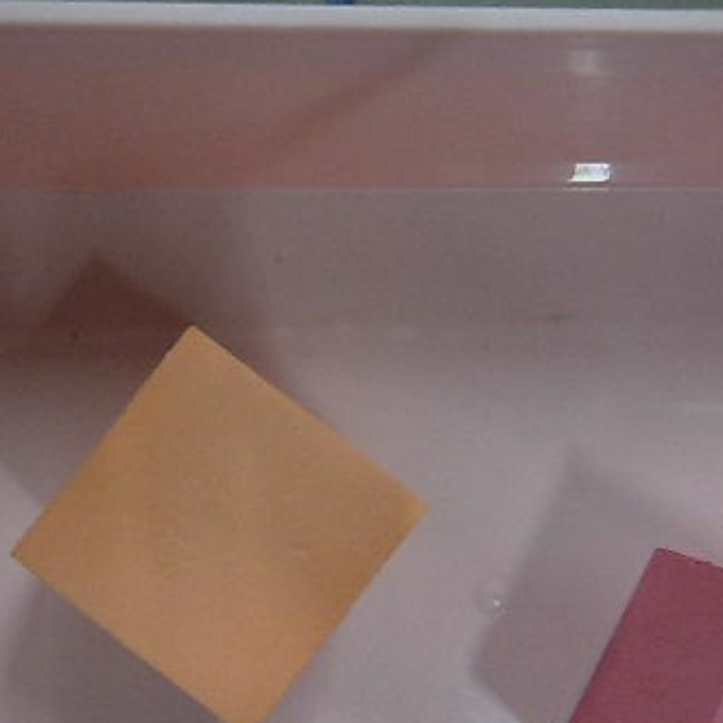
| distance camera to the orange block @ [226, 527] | 8.3 inches |
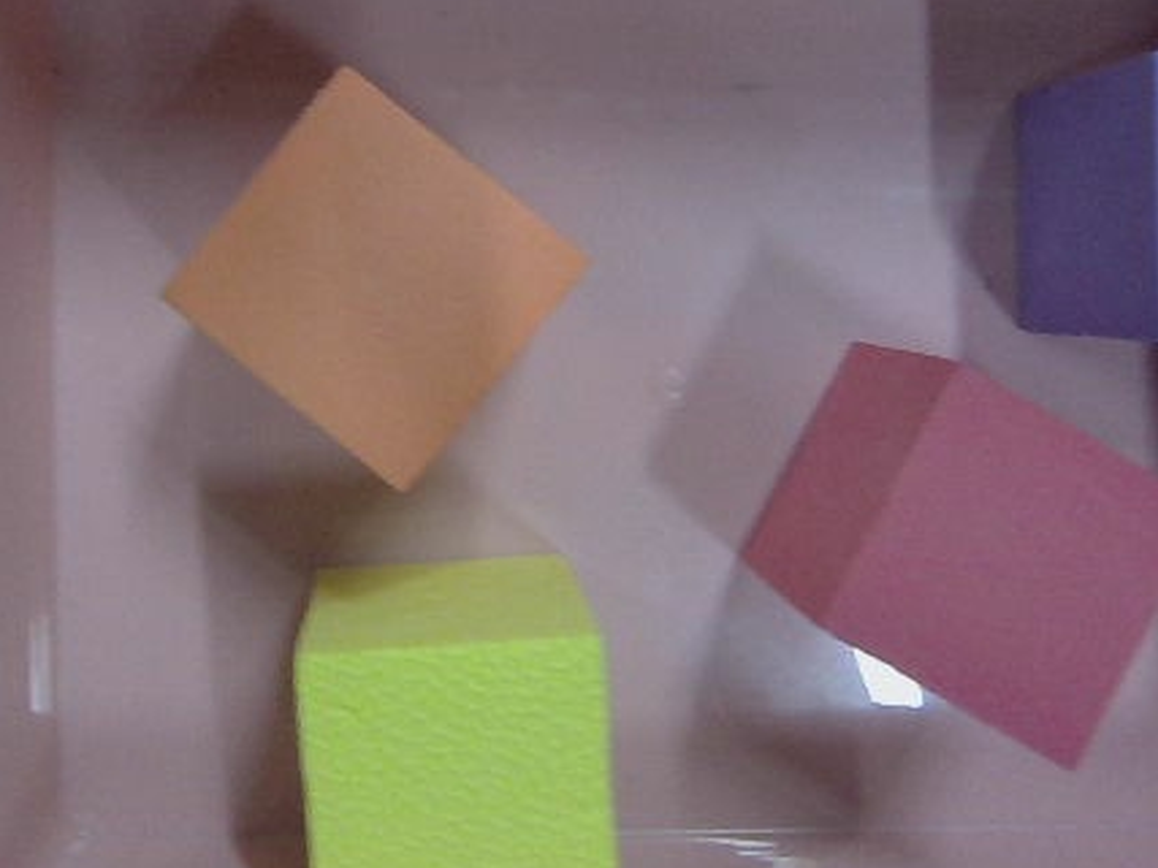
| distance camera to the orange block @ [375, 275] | 10.0 inches |
